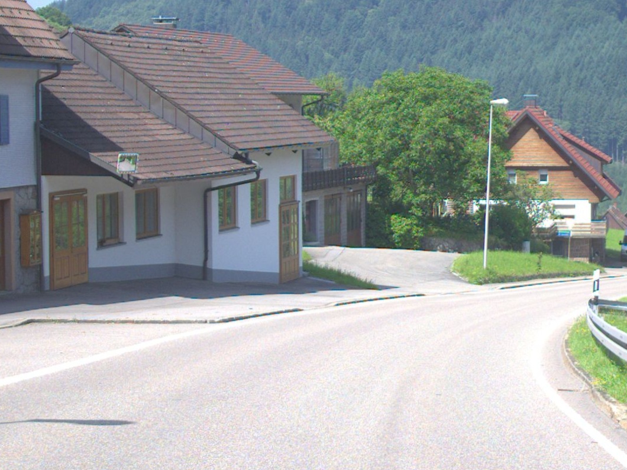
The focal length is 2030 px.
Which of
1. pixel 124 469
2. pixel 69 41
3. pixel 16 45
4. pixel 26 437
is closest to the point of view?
pixel 124 469

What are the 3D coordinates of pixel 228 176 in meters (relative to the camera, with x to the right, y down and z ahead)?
(-2.71, -1.85, 64.58)

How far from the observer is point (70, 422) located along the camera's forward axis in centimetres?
1721

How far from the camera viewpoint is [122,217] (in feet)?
193

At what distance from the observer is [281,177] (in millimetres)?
71530

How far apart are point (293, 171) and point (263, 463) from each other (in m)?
58.5

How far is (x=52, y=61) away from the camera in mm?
51330

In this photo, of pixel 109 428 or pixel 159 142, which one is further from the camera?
pixel 159 142

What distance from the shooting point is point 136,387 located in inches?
844

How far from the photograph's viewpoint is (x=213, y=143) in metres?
61.8

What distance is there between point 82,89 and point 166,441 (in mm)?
43708

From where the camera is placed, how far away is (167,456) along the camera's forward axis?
14557mm

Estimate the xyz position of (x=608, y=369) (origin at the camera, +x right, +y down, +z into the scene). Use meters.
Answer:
(3.90, 1.76, 26.63)

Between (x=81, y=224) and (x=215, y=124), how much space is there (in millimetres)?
9909

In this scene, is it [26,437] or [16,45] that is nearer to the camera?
[26,437]

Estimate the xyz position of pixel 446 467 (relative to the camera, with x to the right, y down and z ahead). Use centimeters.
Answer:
(93, 162, 1419)

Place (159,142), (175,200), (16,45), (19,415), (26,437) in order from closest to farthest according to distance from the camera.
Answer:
(26,437) < (19,415) < (16,45) < (159,142) < (175,200)

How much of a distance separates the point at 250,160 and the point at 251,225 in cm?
565

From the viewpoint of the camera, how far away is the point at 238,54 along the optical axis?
77153 mm

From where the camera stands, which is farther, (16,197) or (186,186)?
(186,186)

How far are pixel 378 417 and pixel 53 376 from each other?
232 inches

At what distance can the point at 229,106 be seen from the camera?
218 ft

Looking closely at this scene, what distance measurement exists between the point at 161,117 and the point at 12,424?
4534 cm
